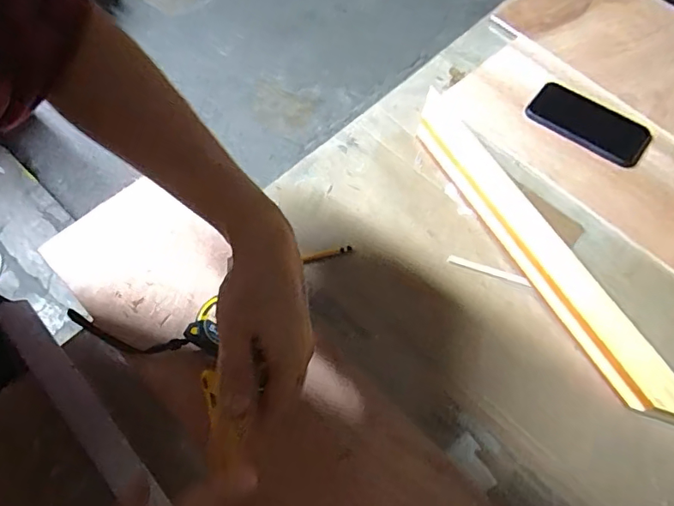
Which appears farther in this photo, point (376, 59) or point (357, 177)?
point (376, 59)

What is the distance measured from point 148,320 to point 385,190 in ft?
1.102

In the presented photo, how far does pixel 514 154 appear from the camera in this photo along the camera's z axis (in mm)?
694

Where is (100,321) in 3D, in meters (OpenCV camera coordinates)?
(-0.263, 0.076, 0.527)

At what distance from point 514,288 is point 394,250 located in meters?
0.144

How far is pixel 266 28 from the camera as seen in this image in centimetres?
190.2

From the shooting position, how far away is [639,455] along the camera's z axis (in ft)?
1.726

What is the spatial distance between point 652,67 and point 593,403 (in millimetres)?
511

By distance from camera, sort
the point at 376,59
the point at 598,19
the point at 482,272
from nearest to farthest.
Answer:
the point at 482,272, the point at 598,19, the point at 376,59

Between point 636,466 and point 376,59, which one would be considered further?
point 376,59

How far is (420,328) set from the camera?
1.878 ft

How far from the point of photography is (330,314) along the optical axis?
567mm

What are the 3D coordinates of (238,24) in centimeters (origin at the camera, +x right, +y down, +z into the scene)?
(-38.9, -88.9, 196.9)

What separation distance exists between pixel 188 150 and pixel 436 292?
0.354m

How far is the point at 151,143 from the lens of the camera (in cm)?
35.8

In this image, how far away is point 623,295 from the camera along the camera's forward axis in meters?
0.621

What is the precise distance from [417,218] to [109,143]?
385 mm

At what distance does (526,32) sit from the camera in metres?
0.801

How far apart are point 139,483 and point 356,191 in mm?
421

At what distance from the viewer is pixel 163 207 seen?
24.08 inches

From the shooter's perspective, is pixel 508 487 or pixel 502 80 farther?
pixel 502 80

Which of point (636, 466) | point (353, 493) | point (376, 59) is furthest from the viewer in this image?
point (376, 59)

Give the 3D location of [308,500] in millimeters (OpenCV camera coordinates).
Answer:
(-28, 236, 460)
